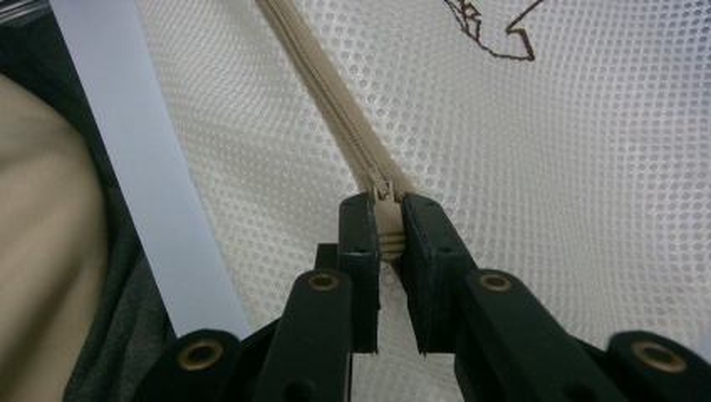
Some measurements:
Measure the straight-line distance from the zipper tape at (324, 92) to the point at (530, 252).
3 inches
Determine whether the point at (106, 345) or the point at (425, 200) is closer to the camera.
the point at (425, 200)
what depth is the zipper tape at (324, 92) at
4 inches
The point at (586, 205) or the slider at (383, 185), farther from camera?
the point at (586, 205)
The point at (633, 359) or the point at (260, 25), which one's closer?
the point at (633, 359)
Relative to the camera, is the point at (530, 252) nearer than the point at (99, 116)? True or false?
true
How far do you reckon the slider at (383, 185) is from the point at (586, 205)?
3 inches
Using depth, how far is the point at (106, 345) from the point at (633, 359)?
9 inches
